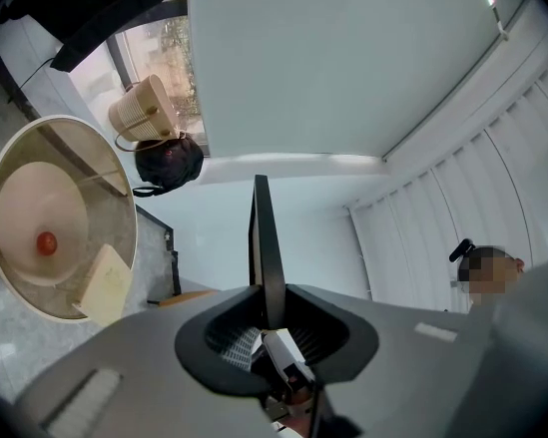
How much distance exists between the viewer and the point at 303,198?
1258 millimetres

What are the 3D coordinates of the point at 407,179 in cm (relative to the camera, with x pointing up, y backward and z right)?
(34.4, -103.7, 118.0)

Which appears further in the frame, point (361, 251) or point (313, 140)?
point (361, 251)

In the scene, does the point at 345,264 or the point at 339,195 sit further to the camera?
the point at 345,264

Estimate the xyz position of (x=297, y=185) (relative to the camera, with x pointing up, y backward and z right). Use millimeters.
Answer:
(231, -998, 162)

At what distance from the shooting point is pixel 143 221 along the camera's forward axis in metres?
1.03

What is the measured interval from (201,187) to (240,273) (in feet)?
3.47

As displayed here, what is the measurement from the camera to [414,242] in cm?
110.7

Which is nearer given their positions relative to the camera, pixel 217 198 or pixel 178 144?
pixel 178 144

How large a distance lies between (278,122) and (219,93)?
0.30 m

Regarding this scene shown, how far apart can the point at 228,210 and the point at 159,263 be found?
85.4 cm

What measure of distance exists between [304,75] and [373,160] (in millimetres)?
963

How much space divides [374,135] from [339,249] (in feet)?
4.30

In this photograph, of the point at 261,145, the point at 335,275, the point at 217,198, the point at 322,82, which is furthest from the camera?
the point at 335,275

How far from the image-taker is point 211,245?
1541 millimetres

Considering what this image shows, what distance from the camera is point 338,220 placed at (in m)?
1.78

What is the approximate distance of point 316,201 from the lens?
4.602 ft

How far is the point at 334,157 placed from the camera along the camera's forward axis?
3.236 feet

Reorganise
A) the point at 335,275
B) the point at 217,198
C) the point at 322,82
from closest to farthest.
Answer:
the point at 322,82, the point at 217,198, the point at 335,275

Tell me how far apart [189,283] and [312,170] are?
1.62m

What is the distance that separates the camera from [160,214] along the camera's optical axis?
1032 mm

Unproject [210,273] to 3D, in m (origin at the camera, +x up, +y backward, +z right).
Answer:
(-0.583, -1.483, -0.673)

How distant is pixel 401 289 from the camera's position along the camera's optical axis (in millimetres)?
1247
